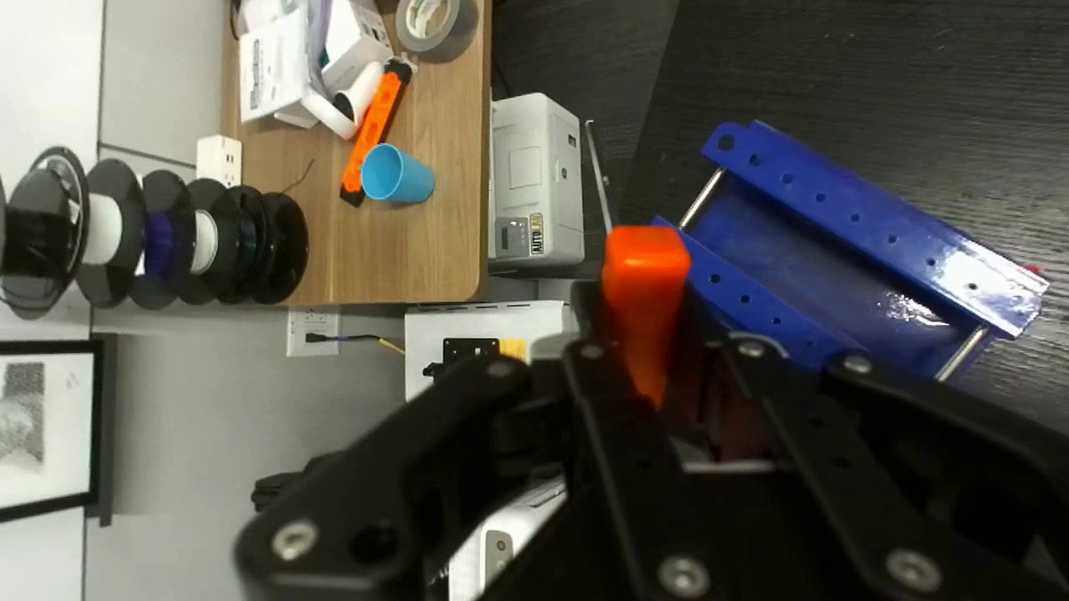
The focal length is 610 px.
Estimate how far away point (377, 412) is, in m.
1.539
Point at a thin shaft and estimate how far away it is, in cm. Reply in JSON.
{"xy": [703, 199], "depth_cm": 42.2}
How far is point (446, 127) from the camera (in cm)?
89.4
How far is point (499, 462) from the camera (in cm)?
12.2
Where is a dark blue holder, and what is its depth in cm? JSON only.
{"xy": [833, 270], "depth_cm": 38.7}
